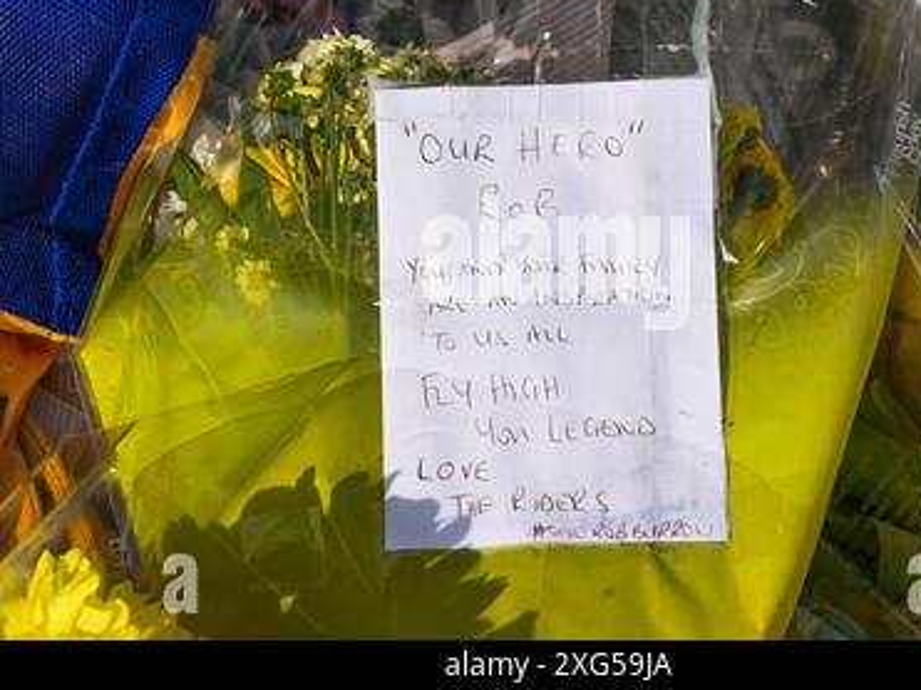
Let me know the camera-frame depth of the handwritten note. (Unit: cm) 97.4 cm
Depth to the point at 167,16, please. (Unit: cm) 100.8 cm
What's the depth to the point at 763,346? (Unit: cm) 96.8 cm
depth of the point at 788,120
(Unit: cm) 98.5 cm
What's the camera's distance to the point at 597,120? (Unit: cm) 97.9 cm
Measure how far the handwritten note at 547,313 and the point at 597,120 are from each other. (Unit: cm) 8.9 cm
